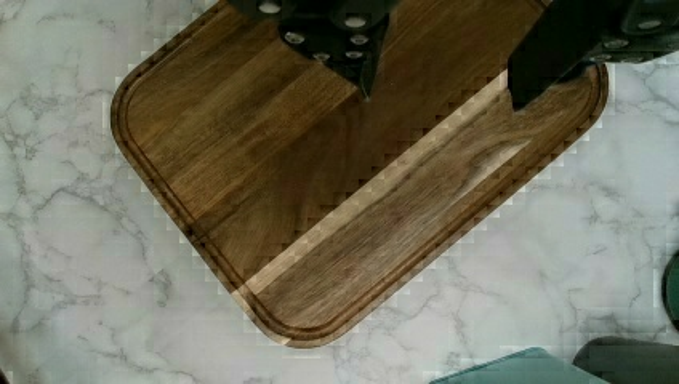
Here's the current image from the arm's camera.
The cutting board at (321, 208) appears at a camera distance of forty-four centimetres.
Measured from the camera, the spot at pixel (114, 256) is forty-six centimetres away.
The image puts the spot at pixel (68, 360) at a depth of forty-five centimetres.
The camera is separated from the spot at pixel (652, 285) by forty-three centimetres.
